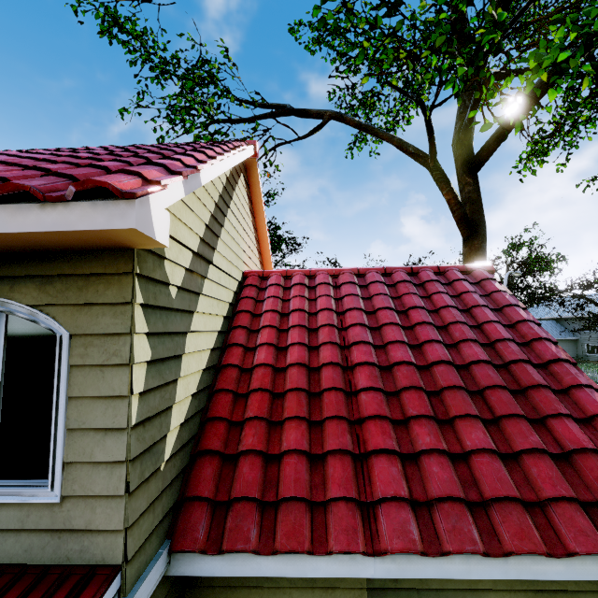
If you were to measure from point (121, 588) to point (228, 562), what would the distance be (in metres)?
0.93

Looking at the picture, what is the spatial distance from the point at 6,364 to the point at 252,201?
20.3 feet

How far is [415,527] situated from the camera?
286 cm

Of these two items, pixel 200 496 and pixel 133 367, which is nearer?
pixel 133 367

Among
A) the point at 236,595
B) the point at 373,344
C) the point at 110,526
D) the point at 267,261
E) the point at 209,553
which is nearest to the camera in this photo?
the point at 110,526

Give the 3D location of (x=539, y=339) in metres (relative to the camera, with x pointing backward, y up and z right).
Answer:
(-4.62, -0.63, 3.72)

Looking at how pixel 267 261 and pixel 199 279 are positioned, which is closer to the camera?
pixel 199 279

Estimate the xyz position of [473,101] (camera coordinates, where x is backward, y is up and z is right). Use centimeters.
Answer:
(-1105, 731, 644)

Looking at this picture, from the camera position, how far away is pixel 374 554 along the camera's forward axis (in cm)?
274

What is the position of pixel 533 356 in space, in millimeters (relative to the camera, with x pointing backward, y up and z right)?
(-4457, -857, 3489)

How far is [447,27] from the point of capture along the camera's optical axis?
561 centimetres

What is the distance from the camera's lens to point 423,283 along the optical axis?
602 centimetres

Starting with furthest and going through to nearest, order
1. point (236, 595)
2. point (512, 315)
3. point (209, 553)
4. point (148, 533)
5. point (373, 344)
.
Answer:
1. point (512, 315)
2. point (373, 344)
3. point (236, 595)
4. point (209, 553)
5. point (148, 533)

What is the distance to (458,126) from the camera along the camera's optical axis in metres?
12.7

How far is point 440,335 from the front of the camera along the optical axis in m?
4.86

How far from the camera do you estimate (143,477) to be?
2533 millimetres

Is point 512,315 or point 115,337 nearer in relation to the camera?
point 115,337

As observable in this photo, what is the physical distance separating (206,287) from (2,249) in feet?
6.92

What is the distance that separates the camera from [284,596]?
3.22 m

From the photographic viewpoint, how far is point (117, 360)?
95.3 inches

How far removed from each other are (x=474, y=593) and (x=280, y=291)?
4823 mm

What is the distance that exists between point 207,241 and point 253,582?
13.5 ft

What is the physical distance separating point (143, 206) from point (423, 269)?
5649 millimetres
